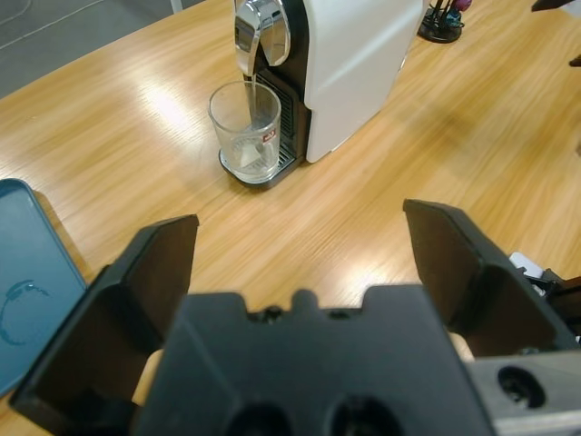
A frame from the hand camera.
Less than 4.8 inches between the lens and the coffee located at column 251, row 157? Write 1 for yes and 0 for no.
0

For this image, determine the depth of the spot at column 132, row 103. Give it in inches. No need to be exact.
16 inches

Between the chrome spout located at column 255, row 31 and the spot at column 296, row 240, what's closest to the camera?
the chrome spout located at column 255, row 31

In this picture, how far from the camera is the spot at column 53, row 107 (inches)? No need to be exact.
15 inches

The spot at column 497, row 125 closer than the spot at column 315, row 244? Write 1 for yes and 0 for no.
0

